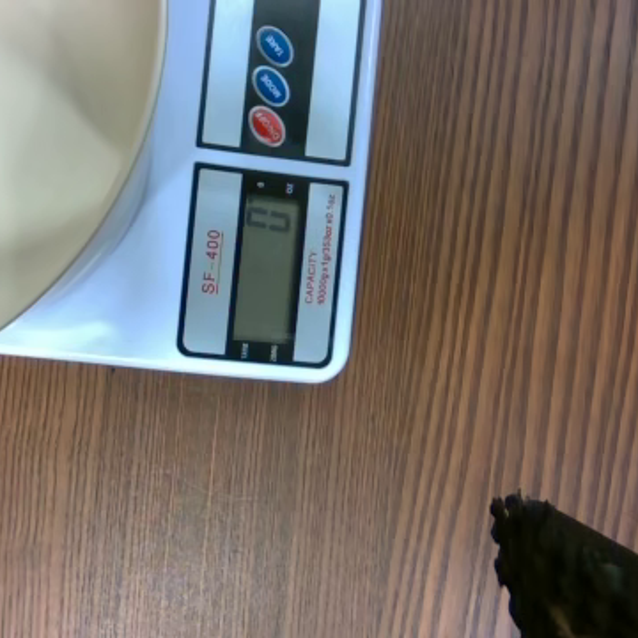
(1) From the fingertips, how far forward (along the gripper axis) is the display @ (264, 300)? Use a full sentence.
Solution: Along the gripper's pointing direction, the display @ (264, 300) lies ahead of the fingertips by 11.6 cm.
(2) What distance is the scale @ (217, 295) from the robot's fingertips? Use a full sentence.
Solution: From the end effector fingertips to the scale @ (217, 295) it is 11.6 cm.
